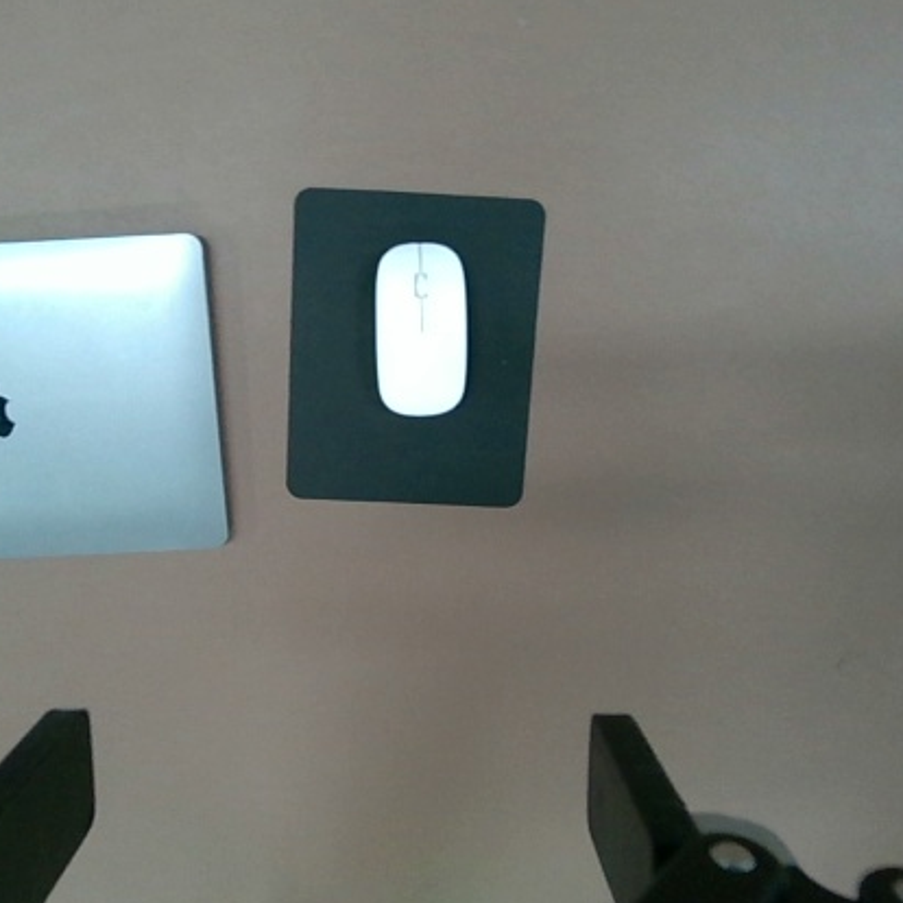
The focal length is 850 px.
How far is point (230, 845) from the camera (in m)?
0.642
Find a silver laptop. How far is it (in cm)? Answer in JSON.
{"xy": [5, 400], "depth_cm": 56.1}
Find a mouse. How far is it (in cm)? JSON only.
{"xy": [422, 295], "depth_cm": 54.0}
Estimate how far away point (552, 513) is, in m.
0.598
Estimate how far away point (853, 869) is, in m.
0.666
